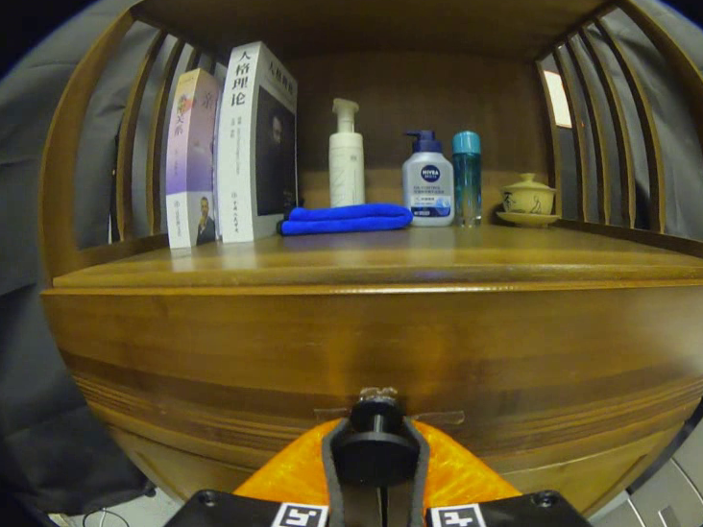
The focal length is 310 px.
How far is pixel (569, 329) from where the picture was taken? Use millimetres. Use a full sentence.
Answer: From the lens, pixel (569, 329) is about 114 mm away.
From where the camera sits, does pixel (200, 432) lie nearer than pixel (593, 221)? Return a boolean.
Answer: True
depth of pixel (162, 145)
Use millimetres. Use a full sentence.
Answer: The distance from the camera to pixel (162, 145) is 301 mm.
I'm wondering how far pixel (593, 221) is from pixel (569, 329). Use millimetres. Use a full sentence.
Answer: From pixel (569, 329) to pixel (593, 221) it is 309 mm.
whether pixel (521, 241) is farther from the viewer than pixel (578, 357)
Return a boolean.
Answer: True
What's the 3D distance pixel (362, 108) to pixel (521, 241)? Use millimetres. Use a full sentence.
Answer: In the real scene, pixel (362, 108) and pixel (521, 241) are separated by 365 mm, point to point.
